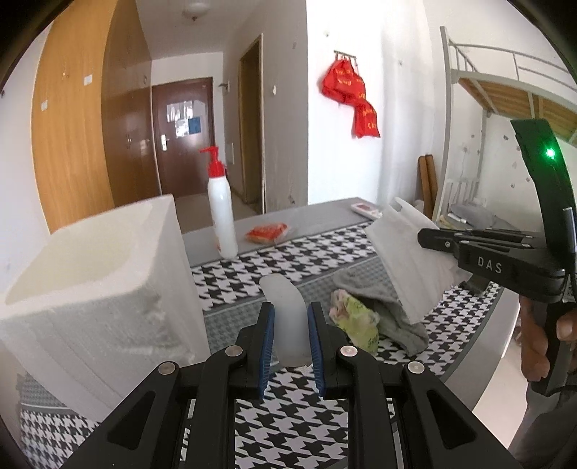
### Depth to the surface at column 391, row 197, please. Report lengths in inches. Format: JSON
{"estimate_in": 74.8}

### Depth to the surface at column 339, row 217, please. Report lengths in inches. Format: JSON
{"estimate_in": 21.8}

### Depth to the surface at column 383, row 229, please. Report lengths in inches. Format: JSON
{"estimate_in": 8.6}

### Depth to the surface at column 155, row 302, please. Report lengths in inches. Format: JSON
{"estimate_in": 3.7}

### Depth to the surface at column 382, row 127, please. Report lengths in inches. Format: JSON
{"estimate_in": 58.3}

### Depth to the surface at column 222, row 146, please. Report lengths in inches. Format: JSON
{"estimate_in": 131.1}

